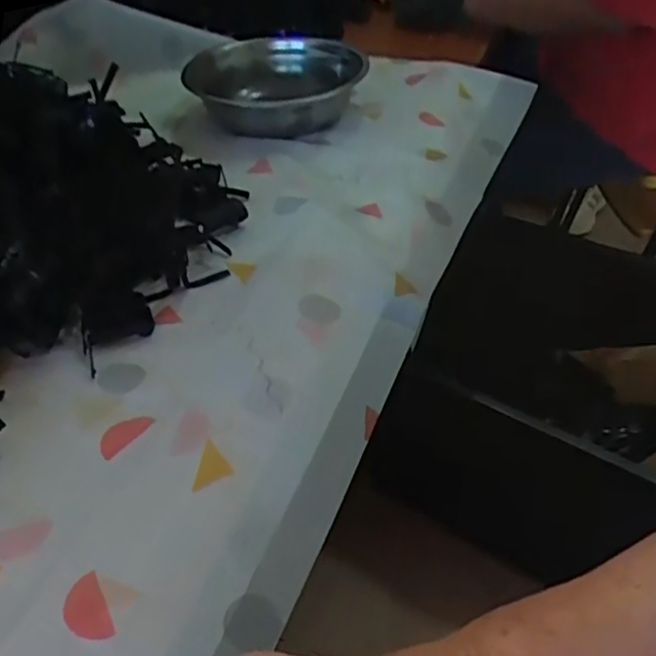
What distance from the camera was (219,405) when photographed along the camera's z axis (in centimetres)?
43.1

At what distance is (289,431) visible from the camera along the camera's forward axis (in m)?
0.418

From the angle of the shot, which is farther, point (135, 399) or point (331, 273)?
point (331, 273)

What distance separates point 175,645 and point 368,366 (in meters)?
0.217

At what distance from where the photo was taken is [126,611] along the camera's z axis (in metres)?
0.331

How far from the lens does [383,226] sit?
1.930 feet

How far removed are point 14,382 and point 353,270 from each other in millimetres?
257

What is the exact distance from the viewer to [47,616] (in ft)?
1.084

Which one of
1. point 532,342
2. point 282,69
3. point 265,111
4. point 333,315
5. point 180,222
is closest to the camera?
point 333,315

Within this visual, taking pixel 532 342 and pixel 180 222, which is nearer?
pixel 180 222

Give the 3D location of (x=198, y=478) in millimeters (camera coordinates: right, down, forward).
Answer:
(-76, 88, 386)

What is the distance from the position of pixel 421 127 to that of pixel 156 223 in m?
0.331

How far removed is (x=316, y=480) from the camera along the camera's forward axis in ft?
1.299

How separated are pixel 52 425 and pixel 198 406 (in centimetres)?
9.5

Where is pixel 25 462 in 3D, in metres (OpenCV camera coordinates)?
(-0.186, 0.083, 0.407)

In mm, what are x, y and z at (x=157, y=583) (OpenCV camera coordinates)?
(-88, 132, 341)

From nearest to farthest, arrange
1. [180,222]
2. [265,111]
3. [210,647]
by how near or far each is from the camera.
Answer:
1. [210,647]
2. [180,222]
3. [265,111]

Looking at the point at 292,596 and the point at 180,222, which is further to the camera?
the point at 180,222

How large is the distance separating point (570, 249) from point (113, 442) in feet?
2.576

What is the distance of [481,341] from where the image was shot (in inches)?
43.13

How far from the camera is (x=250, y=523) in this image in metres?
0.369

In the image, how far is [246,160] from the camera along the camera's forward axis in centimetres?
66.9

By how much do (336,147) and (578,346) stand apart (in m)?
0.593
